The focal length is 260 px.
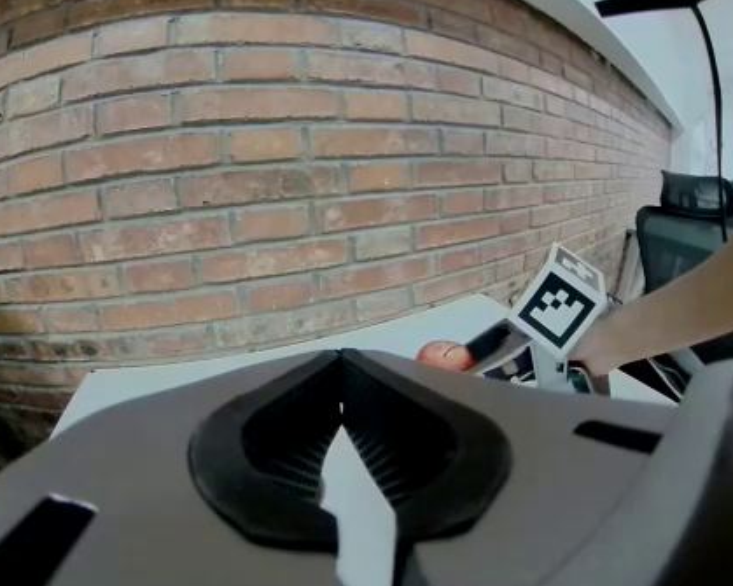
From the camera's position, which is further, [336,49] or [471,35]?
[471,35]

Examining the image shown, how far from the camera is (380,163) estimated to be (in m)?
0.393

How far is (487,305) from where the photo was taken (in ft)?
1.876

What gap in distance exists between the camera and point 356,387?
10.3 cm

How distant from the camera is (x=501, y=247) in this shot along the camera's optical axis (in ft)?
1.945

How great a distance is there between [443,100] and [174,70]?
17.43 inches

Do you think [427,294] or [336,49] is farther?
[427,294]

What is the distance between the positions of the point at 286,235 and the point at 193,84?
0.841 feet

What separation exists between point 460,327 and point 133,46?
70.8cm

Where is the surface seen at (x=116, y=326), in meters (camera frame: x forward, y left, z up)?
(0.323, 0.388, -0.075)

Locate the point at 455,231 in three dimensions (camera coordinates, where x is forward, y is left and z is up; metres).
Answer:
(0.515, -0.182, 0.119)

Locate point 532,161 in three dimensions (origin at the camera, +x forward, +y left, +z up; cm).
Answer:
(54.1, -41.6, 29.8)

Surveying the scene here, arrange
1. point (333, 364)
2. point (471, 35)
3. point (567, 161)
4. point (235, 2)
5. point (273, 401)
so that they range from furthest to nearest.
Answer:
point (567, 161), point (471, 35), point (235, 2), point (333, 364), point (273, 401)

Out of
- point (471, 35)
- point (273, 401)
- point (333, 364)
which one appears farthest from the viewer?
point (471, 35)

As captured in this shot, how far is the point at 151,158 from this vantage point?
25.4 centimetres

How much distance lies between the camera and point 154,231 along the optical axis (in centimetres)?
29.7

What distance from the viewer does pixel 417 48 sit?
0.327 m

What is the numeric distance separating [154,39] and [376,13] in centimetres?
34.5

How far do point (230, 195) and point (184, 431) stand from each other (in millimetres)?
342

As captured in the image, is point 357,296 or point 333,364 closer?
point 333,364

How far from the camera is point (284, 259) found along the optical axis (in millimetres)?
395

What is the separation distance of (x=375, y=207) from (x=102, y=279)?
44.8cm

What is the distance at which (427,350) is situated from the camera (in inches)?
13.40
